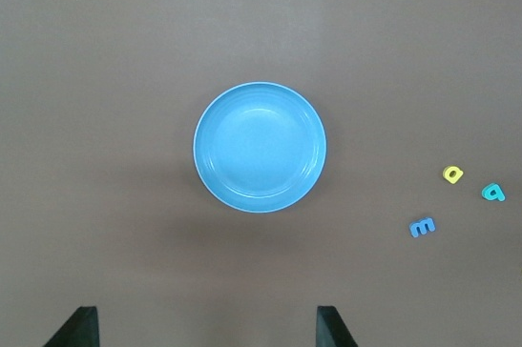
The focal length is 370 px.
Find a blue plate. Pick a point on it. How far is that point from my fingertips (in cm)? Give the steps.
Where the fingertips would meet: at (208, 314), depth ~ 16.4 cm
Blue plate: at (260, 144), depth ~ 56.8 cm
Ahead = object depth - fingertip depth = 56.8 - 16.4 = 40.4 cm
Right of the fingertips ~ 5.3 cm
Down from the fingertips ~ -10.9 cm
Distance = sqrt(ahead**2 + right**2 + down**2) = sqrt(40.4**2 + 5.3**2 + (-10.9)**2) = 42.2 cm
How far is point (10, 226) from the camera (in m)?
0.614
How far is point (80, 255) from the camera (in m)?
0.623
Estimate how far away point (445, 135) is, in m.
0.565
